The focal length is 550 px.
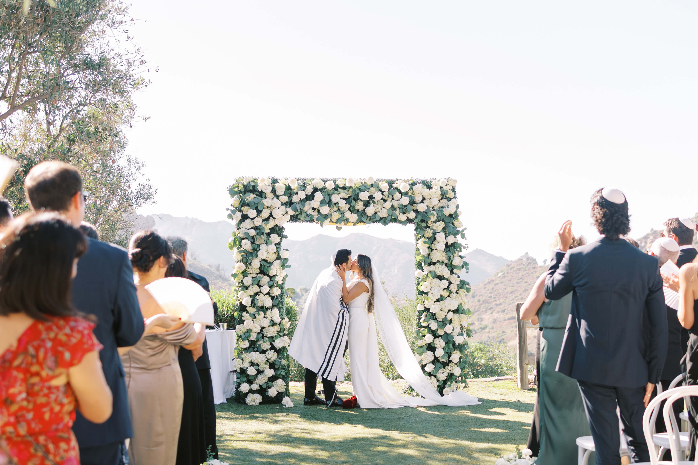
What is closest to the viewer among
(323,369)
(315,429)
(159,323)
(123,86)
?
(159,323)

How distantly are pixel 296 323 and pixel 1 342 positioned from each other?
1095 cm

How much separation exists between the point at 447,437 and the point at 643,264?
3392 millimetres

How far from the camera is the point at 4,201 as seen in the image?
105 inches

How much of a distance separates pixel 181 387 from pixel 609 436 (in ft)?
7.80

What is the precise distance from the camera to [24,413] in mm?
1646

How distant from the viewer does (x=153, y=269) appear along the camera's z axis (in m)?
3.13

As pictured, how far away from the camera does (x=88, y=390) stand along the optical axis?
1.72m

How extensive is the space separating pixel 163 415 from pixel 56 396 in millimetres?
1514

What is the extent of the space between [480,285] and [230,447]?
28032 millimetres

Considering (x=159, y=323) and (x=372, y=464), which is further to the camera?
(x=372, y=464)

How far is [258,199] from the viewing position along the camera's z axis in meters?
7.80

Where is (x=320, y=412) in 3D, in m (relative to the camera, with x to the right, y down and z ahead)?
(-0.37, 2.35, 7.19)

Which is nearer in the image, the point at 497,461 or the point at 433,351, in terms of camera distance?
the point at 497,461

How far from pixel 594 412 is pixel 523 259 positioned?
30.3m

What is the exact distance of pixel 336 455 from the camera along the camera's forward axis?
5.09 metres

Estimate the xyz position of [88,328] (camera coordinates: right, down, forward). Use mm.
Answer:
(-809, 300, 1709)

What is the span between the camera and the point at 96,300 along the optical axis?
86.1 inches

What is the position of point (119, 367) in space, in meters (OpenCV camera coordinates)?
(-0.95, 0.56, 2.28)

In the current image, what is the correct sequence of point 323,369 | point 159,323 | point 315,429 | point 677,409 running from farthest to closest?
point 323,369 → point 315,429 → point 677,409 → point 159,323

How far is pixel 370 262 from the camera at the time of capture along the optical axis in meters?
7.84

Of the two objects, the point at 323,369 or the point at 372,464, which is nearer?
the point at 372,464

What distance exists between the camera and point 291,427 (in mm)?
6336
